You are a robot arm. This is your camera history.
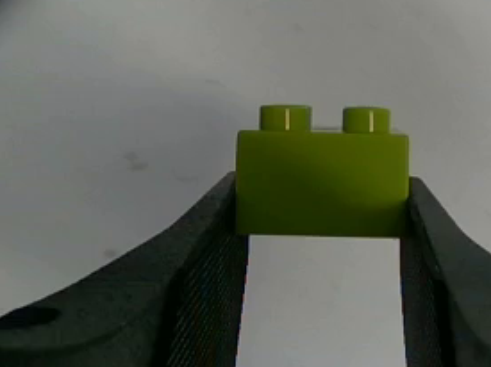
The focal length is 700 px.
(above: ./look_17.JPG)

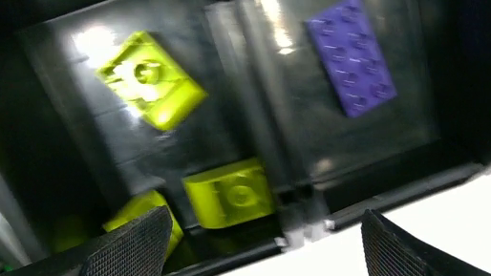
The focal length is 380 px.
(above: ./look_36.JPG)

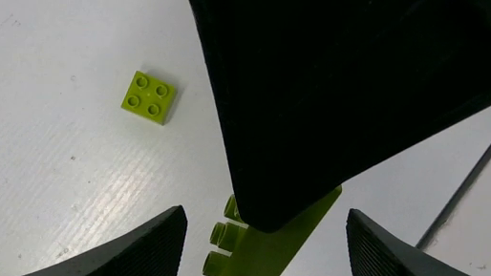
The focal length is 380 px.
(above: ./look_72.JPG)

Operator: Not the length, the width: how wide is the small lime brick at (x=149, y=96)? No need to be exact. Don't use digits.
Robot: three centimetres
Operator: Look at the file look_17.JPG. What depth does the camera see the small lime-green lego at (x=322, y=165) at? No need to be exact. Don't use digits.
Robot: thirteen centimetres
